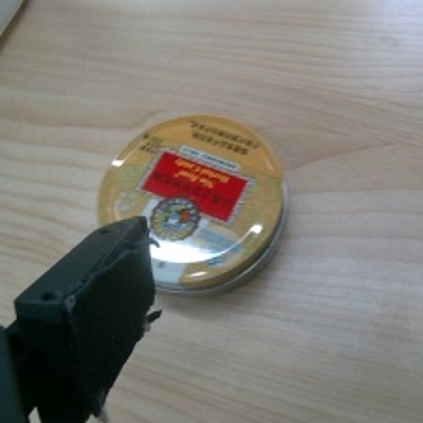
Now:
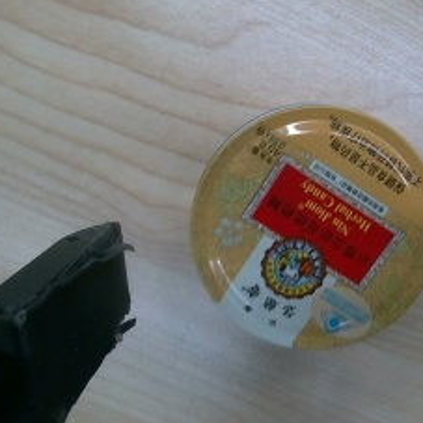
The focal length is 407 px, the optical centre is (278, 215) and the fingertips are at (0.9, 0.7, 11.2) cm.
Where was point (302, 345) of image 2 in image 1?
[187, 280]
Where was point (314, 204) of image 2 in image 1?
[185, 172]
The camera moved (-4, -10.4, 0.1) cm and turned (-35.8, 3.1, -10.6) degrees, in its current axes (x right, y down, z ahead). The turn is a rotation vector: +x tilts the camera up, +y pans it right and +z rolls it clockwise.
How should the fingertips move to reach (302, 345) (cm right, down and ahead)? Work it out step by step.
Match in image 1: (187, 280)
Lens distortion: small
Without the rotation = (187, 280) rotated by (35.8, -3.1, 10.6) degrees = (165, -14)
Parallax in y = -14 − 345 = -359 px
Pixels from centre = -14 − 215 = -229 px
Depth = (focal length × move down − pixels from centre × move ahead) ÷ parallax = (407 × (-10.4) − (-229) × 0.1) ÷ (-359) = (-4232.8 − (-22.9)) ÷ (-359) = -4209.9 ÷ (-359) = 11.7 cm
Right of the camera = (x − centre x) × depth ÷ focal length = (302 − 278) × 11.7 ÷ 407 = 0.7 cm
Down from the camera = (y − centre y) × depth ÷ focal length = (345 − 215) × 11.7 ÷ 407 = 3.7 cm
Offset = (right, down, depth) − fingertips = (0.7, 3.7, 11.7) − (0.9, 0.7, 11.2) = (-0.2, 3.0, 0.5) cm
Would the fingertips close on that exact spot? no
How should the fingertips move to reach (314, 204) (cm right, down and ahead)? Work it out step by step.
Match in image 1: (185, 172)
Lens distortion: small
Without the rotation = (185, 172) rotated by (35.8, -3.1, 10.6) degrees = (166, -181)
Parallax in y = -181 − 204 = -385 px
Pixels from centre = -181 − 215 = -396 px
Depth = (focal length × move down − pixels from centre × move ahead) ÷ parallax = (407 × (-10.4) − (-396) × 0.1) ÷ (-385) = (-4232.8 − (-39.6)) ÷ (-385) = -4193.2 ÷ (-385) = 10.9 cm
Right of the camera = (x − centre x) × depth ÷ focal length = (314 − 278) × 10.9 ÷ 407 = 1.0 cm
Down from the camera = (y − centre y) × depth ÷ focal length = (204 − 215) × 10.9 ÷ 407 = -0.3 cm
Offset = (right, down, depth) − fingertips = (1.0, -0.3, 10.9) − (0.9, 0.7, 11.2) = (0.1, -1.0, -0.3) cm
Would the fingertips close on that exact spot? maybe
